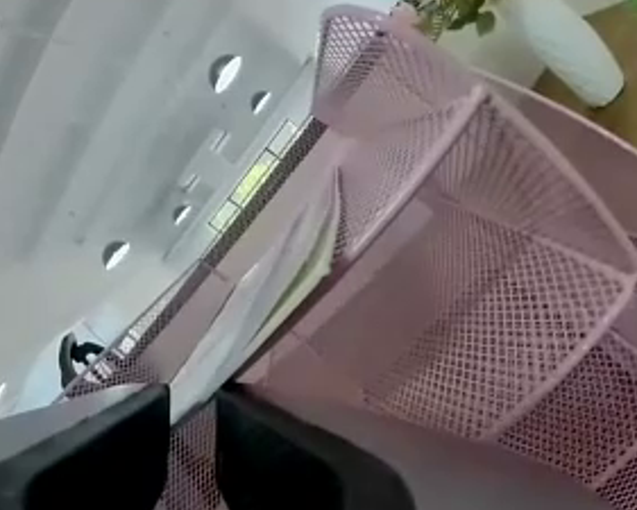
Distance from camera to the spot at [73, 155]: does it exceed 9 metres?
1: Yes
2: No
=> 2: No
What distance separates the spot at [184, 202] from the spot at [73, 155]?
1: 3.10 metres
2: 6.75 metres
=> 1: 3.10 metres
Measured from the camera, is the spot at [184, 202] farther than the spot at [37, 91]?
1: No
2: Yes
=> 2: Yes
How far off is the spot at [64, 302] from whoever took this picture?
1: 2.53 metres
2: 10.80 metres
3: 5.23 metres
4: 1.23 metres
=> 3: 5.23 metres
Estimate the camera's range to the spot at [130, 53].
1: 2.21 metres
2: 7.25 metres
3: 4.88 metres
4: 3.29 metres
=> 4: 3.29 metres
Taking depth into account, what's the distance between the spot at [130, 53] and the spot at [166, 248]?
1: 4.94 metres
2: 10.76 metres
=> 1: 4.94 metres
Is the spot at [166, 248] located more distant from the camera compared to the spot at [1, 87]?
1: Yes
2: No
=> 1: Yes
